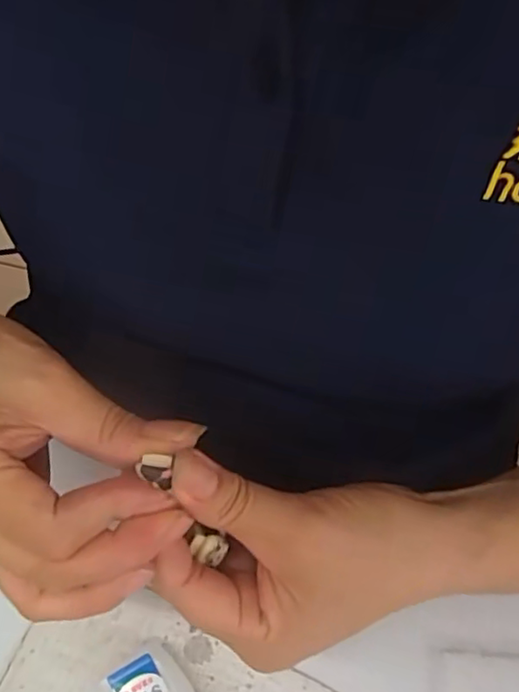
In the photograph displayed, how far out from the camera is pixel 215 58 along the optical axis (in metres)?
0.205

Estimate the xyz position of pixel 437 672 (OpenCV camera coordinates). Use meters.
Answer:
(0.077, 0.145, 0.266)

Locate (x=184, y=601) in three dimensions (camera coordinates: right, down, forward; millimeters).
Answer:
(-26, 88, 200)

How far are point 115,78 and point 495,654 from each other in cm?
27.5

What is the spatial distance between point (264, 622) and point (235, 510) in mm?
39

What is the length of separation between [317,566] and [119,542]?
6.7cm

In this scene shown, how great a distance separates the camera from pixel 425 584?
21.2 centimetres

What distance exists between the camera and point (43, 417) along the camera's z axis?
0.200m

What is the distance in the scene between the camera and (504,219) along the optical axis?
20.5 cm

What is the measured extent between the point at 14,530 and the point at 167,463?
54 mm

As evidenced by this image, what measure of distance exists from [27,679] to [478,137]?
0.852ft

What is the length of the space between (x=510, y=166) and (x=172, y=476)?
13.2 cm

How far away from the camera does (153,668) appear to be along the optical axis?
0.233 metres

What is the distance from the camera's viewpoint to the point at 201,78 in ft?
0.697

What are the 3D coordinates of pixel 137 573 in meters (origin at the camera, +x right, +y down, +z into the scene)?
(-0.041, 0.076, 0.193)

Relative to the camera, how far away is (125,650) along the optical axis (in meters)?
0.253

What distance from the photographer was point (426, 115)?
19.4 cm

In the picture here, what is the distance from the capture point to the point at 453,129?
0.194m
